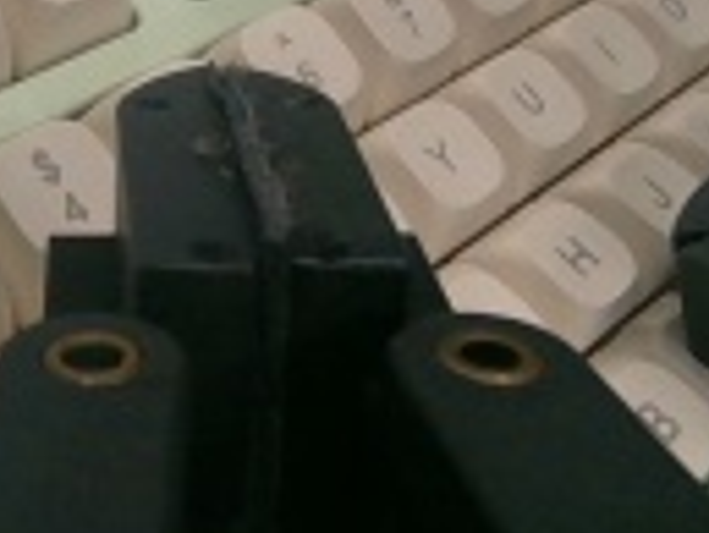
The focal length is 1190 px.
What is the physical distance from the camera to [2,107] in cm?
12.9

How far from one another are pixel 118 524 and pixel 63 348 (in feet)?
0.05

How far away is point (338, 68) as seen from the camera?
0.15 m

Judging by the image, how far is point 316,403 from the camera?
0.261 feet

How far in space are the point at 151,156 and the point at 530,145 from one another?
8.2 cm

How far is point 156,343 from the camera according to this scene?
0.07m

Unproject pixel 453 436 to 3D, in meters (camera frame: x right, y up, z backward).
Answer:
(0.005, -0.009, -0.067)

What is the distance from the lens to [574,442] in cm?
6.9

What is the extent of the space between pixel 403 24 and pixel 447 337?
86 mm

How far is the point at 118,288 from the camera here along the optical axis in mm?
83

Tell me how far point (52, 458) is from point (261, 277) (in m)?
0.02

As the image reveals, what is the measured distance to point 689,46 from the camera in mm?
182

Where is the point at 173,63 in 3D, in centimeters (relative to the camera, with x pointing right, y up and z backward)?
(-2.2, 2.5, -14.3)

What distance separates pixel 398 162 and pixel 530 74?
29mm

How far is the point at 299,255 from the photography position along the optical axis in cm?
7.6

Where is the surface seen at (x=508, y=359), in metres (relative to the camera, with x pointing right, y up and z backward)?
(0.009, -0.006, -0.077)

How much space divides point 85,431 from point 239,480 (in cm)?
1.8

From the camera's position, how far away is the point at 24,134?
0.396ft
